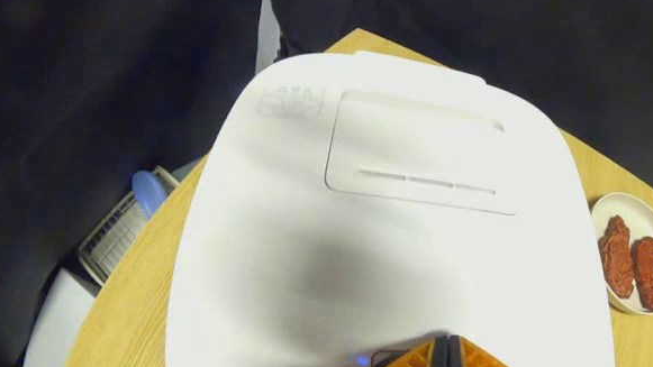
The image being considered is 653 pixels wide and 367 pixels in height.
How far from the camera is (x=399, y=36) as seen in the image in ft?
2.119

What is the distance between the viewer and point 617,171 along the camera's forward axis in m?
0.454

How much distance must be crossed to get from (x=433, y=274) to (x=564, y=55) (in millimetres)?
492

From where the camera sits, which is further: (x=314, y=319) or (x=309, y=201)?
(x=309, y=201)

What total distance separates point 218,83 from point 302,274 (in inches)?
33.85

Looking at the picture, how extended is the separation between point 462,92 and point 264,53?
86.0 cm

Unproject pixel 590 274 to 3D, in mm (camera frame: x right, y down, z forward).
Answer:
(148, 60, 159)

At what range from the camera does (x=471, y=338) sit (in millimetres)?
141

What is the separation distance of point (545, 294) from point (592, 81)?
47.0 centimetres

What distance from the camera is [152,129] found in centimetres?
78.2

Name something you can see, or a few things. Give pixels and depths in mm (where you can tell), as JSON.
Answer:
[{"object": "rice cooker", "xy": [387, 223], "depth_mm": 176}, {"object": "button", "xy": [389, 356]}]

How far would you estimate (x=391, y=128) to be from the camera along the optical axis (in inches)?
8.33

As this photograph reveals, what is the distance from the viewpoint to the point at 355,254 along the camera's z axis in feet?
0.545

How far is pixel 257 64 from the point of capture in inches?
38.98

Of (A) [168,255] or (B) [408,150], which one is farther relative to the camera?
(A) [168,255]

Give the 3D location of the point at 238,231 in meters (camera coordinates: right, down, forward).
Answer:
(-0.043, 0.025, 0.169)

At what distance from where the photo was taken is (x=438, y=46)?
598 mm

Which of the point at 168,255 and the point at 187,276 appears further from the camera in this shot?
the point at 168,255
